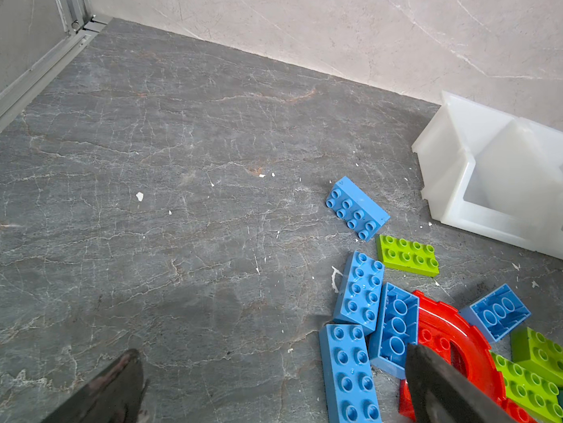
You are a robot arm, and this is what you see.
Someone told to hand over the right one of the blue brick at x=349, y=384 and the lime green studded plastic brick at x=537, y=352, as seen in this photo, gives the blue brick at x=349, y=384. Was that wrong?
yes
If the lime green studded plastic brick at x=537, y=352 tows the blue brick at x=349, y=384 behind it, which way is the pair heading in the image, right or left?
right
